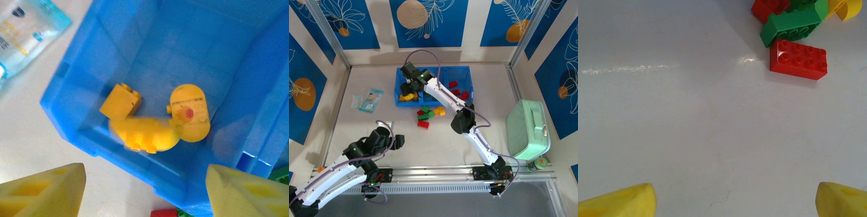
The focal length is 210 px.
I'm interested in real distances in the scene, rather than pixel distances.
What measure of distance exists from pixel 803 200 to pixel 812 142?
0.061 metres

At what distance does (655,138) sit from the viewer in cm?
19.2

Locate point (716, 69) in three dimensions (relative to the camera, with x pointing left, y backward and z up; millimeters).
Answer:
(6, -225, 42)

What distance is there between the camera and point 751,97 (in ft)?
0.736

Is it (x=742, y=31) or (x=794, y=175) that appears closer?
(x=794, y=175)

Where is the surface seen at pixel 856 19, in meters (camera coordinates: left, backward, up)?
(-0.195, -0.297, 0.130)

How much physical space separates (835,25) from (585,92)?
0.310 meters

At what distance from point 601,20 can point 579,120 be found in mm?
103

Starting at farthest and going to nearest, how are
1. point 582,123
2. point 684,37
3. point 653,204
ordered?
point 684,37 > point 582,123 > point 653,204

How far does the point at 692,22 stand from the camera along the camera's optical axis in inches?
9.28

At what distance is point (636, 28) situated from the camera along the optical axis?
22.0 centimetres

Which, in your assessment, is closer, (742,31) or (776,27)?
(776,27)

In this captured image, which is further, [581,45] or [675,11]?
[675,11]

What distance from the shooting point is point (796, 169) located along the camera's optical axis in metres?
0.211

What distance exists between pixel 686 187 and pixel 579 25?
0.184 metres

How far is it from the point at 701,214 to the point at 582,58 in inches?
7.03

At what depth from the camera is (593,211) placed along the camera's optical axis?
2.88 inches

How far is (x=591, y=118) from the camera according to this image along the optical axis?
186 millimetres

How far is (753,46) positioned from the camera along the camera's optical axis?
24.4 centimetres

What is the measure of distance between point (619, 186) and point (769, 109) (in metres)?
0.160

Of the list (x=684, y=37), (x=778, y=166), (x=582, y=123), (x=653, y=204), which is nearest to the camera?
(x=653, y=204)

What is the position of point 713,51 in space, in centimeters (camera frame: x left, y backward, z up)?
(0.9, -23.1, 6.2)

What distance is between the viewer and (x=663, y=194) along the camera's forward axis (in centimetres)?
17.9
